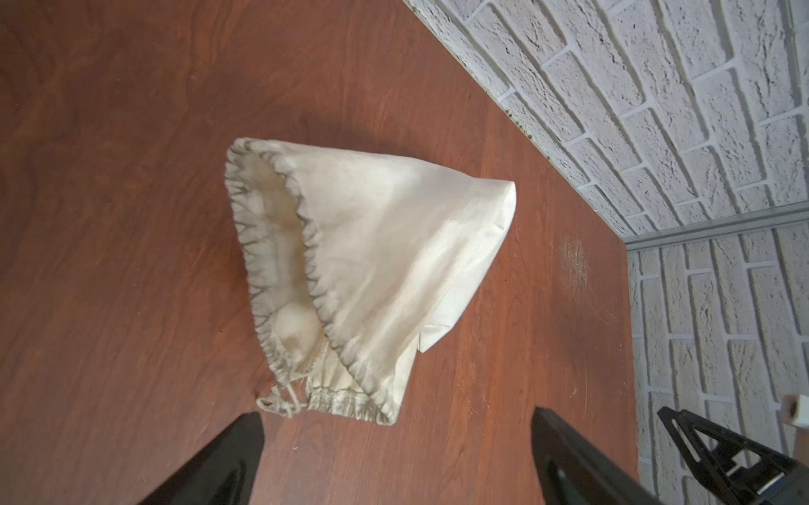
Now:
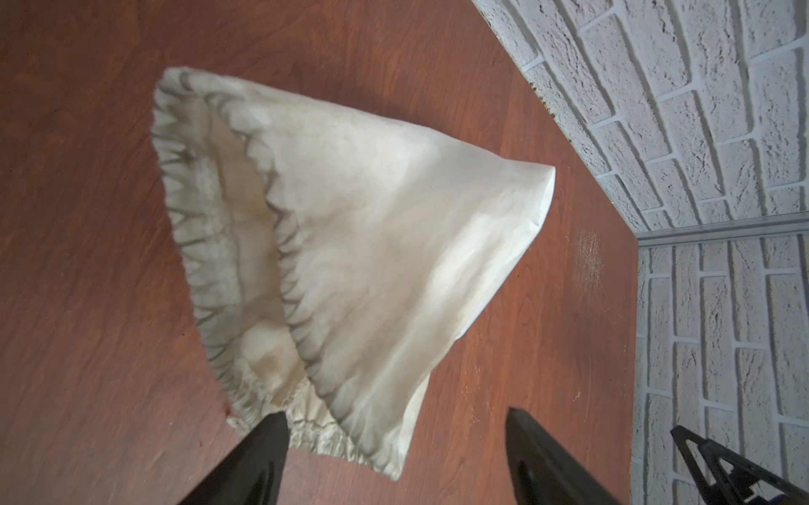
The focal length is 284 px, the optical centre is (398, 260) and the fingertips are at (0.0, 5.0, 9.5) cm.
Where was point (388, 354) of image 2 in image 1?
[381, 323]
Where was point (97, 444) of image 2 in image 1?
[159, 418]
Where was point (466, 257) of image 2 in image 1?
[440, 253]
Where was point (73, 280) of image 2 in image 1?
[142, 289]
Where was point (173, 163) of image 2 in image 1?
[237, 194]
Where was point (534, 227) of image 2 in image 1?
[499, 230]
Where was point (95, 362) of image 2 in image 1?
[158, 353]
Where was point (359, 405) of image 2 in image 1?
[361, 357]
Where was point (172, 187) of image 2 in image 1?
[237, 209]
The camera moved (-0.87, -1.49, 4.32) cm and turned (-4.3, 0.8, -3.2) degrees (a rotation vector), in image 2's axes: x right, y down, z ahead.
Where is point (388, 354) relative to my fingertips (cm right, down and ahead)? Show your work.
In image 1: (381, 323)
Lens distortion: small
Corrected for the turn = (381, 323) rotated by (4.3, -0.8, 3.2) degrees = (374, 300)
Shift in y = 300 - 354 = -54 px
Pixels from centre = 300 - 260 = 40 px
Depth = (focal length * move down - pixels from centre * move ahead) / shift = (284 * (-1.49) - 40 * 4.32) / (-54) = (-423.16 - 172.8) / (-54) = -595.96 / (-54) = 11.0 cm
Right of the camera ≈ -0.4 cm
Down from the camera ≈ 3.4 cm
From the fingertips = (right, down, depth) - fingertips = (-0.4, 3.4, 11.0) - (0.0, 5.0, 9.5) = (-0.4, -1.6, 1.5) cm
Would closing now pinch that exact spot? no
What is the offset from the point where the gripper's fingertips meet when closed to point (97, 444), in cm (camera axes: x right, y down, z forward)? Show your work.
In image 1: (159, 418)
Lens distortion: small
Corrected for the turn = (159, 418) rotated by (4.3, -0.8, 3.2) degrees = (153, 380)
Shift in y = 380 - 444 = -64 px
Pixels from centre = 380 - 260 = 120 px
Depth = (focal length * move down - pixels from centre * move ahead) / shift = (284 * (-1.49) - 120 * 4.32) / (-64) = (-423.16 - 518.4) / (-64) = -941.56 / (-64) = 14.7 cm
Right of the camera ≈ -15.6 cm
Down from the camera ≈ 8.9 cm
From the fingertips = (right, down, depth) - fingertips = (-15.6, 8.9, 14.7) - (0.0, 5.0, 9.5) = (-15.6, 3.9, 5.2) cm
Would closing now pinch that exact spot? no
